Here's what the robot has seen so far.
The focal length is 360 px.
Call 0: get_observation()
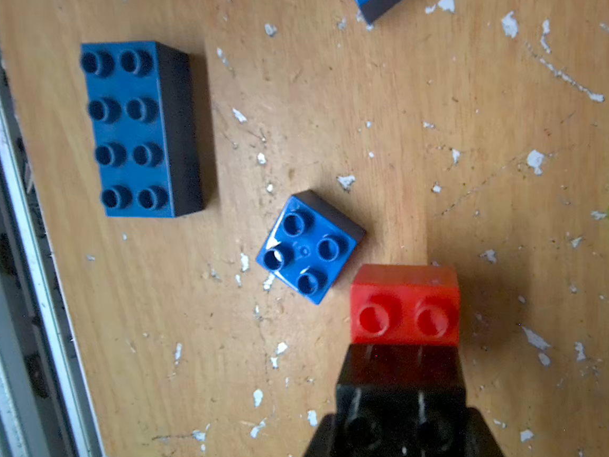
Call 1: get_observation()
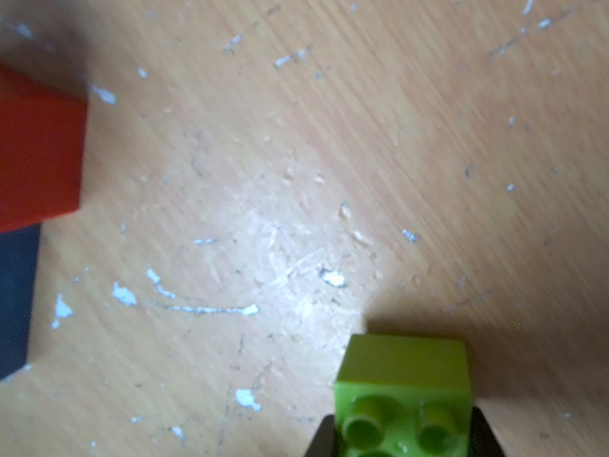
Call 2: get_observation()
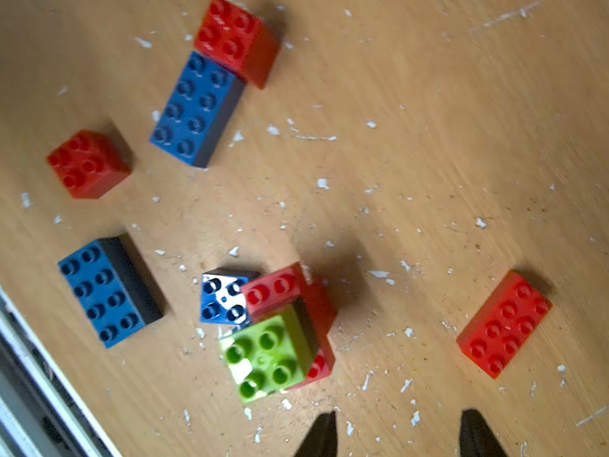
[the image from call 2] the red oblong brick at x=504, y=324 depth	8in
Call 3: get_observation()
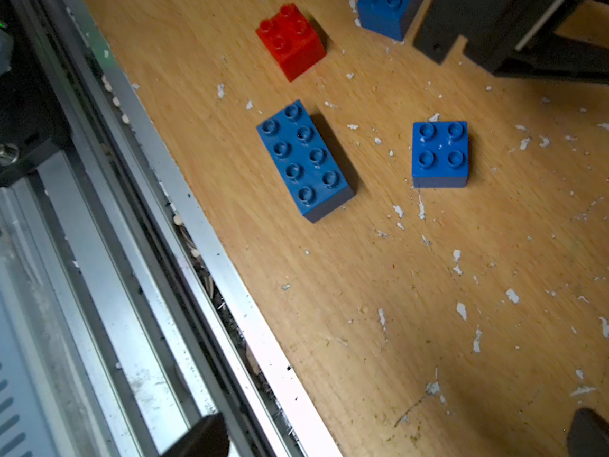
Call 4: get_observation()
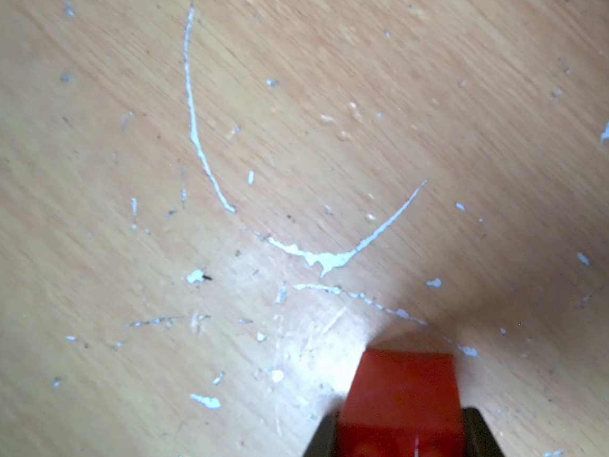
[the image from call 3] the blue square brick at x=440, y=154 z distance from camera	7in
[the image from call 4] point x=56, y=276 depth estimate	6in
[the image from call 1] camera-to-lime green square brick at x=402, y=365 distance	3in
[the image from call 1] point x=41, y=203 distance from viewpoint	4in
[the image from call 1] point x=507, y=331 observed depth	3in
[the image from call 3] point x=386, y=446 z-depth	7in
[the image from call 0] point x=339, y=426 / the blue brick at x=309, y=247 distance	3in
